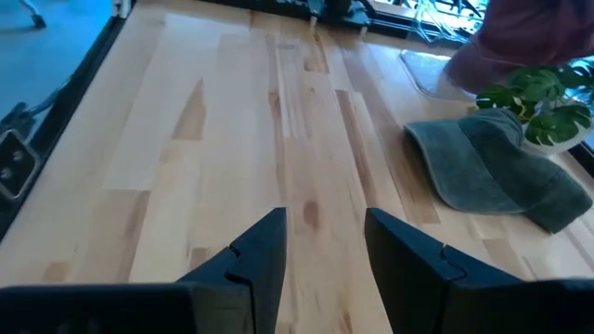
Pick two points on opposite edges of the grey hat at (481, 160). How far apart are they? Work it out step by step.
Actual span ~ 18.2 cm
Edge pixels: (443, 119), (546, 229)
Span in pixels = sqrt((546 - 443)**2 + (229 - 119)**2) = 151 px
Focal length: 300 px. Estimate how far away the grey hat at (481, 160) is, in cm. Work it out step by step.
Depth = focal length * actual span / span in pixels = 300 * 18.2 / 151 = 36.2 cm
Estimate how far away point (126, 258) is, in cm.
24.4
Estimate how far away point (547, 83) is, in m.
0.426
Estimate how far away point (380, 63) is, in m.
0.562
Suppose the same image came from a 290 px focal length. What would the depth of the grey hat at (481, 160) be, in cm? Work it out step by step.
Depth = focal length * actual span / span in pixels = 290 * 18.2 / 151 = 35.0 cm
